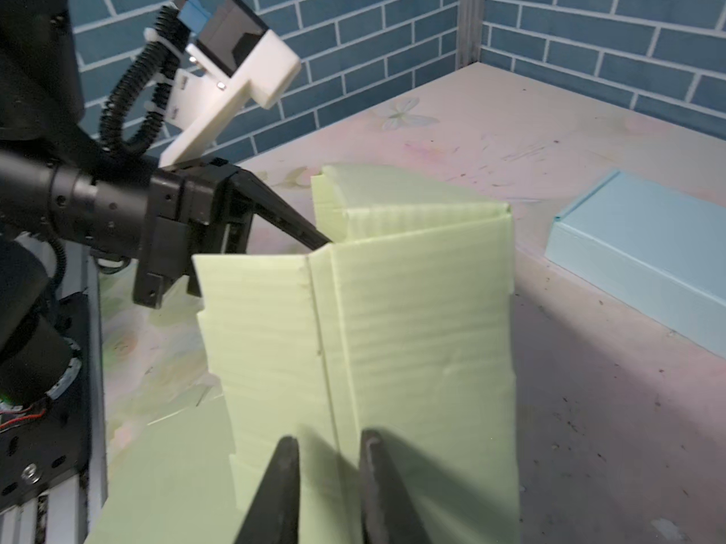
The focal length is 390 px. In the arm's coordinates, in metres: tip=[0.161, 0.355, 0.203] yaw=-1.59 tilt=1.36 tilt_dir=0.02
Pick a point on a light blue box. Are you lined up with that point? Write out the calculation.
Light blue box: at (722, 276)
Where the gripper would land if lowered vertically: (319, 454)
Offset right in the picture ≈ 0.274 m
Offset up in the picture ≈ 0.157 m
Picture right, in the arm's axes = (cos(yaw), sin(yaw)) = (cos(-1.59), sin(-1.59)) = (-0.019, -1.000)
Picture up, in the arm's axes = (-sin(yaw), cos(yaw)) = (1.000, -0.019)
Move = offset right × picture right + offset up × picture up = 0.274 × (-0.019, -1.000) + 0.157 × (1.000, -0.019) = (0.152, -0.277) m
New position = tip + move = (0.161, 0.355) + (0.152, -0.277) = (0.313, 0.078) m
Distance to move = √(0.152² + (-0.277)²) = 0.316 m
Lined up (within 0.02 m)? 0.316 ≥ 0.02, so no
